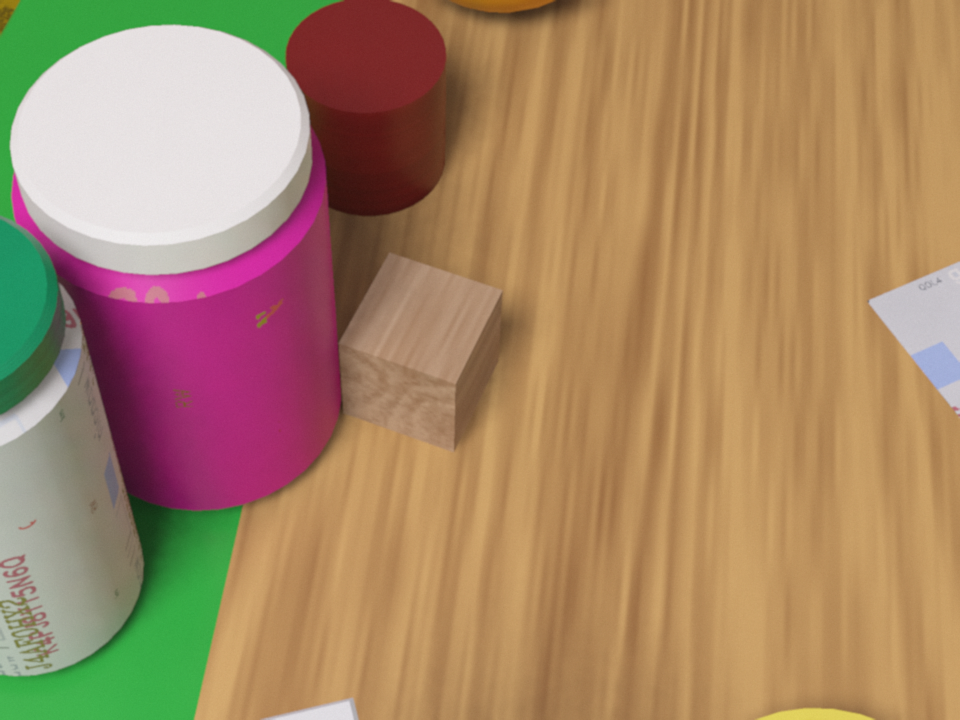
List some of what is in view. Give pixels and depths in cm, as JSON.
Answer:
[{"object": "cylinder", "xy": [373, 101], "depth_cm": 53.7}]

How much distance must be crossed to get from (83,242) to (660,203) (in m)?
0.227

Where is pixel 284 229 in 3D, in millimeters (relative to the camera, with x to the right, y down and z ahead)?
(-48, -32, 432)

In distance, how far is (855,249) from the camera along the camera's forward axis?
0.571 meters

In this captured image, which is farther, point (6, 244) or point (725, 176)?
point (725, 176)

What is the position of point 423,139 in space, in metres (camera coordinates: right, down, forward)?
(-0.018, -0.069, 0.555)

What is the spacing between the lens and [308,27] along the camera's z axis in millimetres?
555

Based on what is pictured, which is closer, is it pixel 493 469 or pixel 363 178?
pixel 493 469

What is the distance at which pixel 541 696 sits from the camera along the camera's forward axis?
1.567 feet

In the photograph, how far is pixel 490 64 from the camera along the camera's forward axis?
0.615 m

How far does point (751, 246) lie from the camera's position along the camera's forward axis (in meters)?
0.571

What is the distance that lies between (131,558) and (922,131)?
0.306 metres

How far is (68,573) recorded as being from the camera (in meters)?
0.440

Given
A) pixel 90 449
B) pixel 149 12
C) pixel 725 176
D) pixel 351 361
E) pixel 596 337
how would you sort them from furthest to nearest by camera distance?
pixel 149 12 > pixel 725 176 > pixel 596 337 > pixel 351 361 > pixel 90 449

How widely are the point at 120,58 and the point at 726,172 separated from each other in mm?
227

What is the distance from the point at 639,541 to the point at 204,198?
169 millimetres

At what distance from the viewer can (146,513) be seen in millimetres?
508

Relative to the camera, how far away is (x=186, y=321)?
42.9 cm
